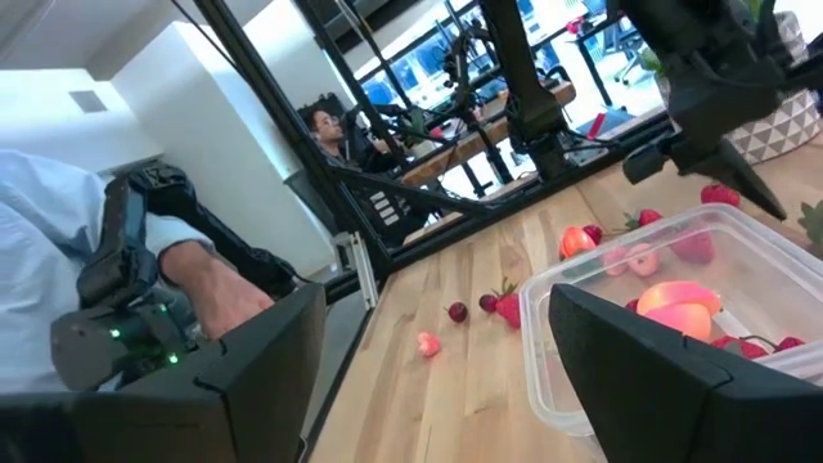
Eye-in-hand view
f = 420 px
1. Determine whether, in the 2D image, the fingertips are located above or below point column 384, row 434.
Above.
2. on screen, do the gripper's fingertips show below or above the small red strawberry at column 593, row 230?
Below.
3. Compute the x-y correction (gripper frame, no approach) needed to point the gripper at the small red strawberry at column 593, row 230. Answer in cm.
Right 20.8 centimetres, down 11.6 centimetres.
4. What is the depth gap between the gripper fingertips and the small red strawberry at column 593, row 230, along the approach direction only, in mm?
About 369 millimetres.
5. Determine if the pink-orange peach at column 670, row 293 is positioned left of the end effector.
No.
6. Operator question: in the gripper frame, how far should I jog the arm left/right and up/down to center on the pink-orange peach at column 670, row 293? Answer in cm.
Right 17.0 centimetres, down 8.5 centimetres.
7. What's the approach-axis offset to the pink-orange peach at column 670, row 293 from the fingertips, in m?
About 0.159 metres.
